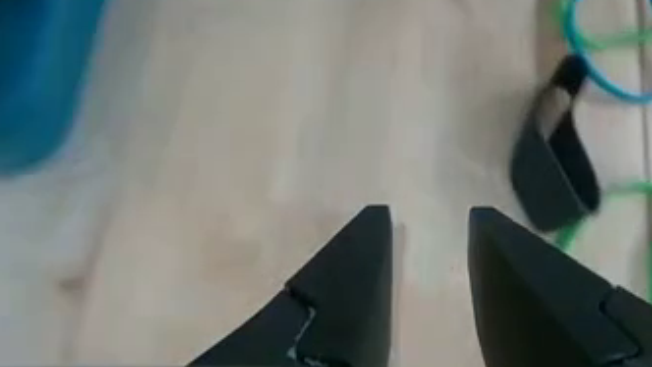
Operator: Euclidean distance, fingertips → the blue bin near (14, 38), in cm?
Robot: 15.2 cm
